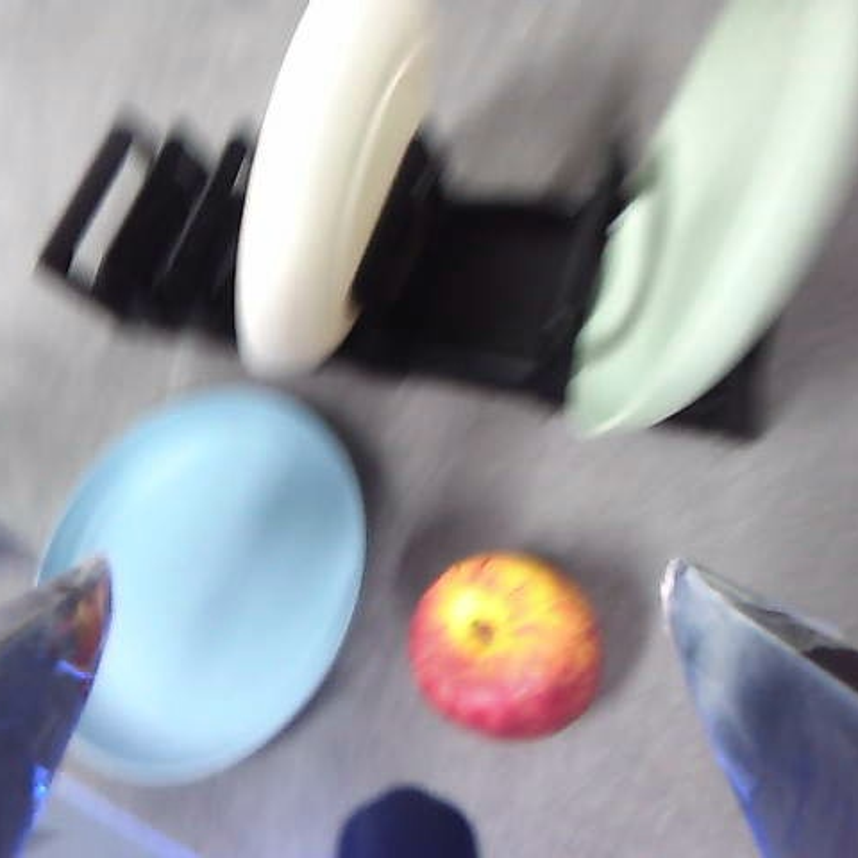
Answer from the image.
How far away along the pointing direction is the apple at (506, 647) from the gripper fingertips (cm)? About 13.3 centimetres.
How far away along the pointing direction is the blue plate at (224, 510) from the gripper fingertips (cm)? About 28.3 centimetres.
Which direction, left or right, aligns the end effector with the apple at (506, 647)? Right, judging by the image.
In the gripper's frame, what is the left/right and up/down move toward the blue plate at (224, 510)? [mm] The in-plane displacement from the gripper axis to the blue plate at (224, 510) amounts to 94 millimetres to the left and 132 millimetres down.
